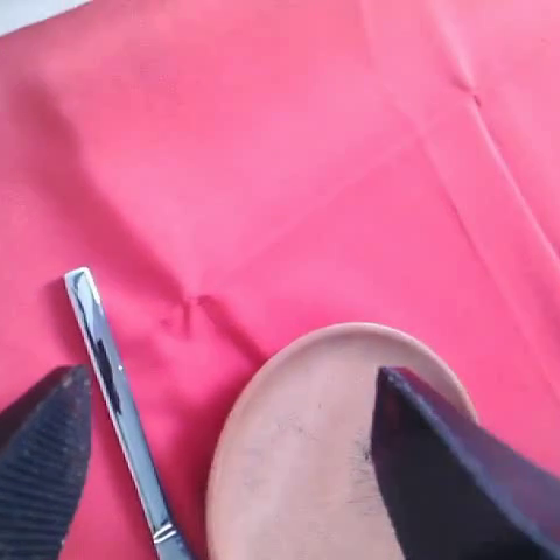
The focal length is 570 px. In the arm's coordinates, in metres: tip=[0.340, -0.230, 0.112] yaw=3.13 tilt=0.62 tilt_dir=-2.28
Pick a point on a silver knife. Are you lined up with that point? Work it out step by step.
Silver knife: at (169, 543)
Going straight down, the gripper lands at: (105, 361)
Gap right in the picture ≈ 0.029 m
Gap up in the picture ≈ -0.073 m
Picture right, in the arm's axes = (cos(yaw), sin(yaw)) = (cos(3.13), sin(3.13)) = (-1.000, 0.012)
Picture up, in the arm's axes = (-sin(yaw), cos(yaw)) = (-0.012, -1.000)
Move = gap right * picture right + gap up * picture up = 0.029 * (-1.000, 0.012) + (-0.073) * (-0.012, -1.000) = (-0.028, 0.073) m
Target = tip + move = (0.340, -0.230) + (-0.028, 0.073) = (0.312, -0.157) m
Distance to move = sqrt((-0.028)^2 + 0.073^2) = 0.078 m
Lined up (within 0.02 m)? 0.078 >= 0.02, so no
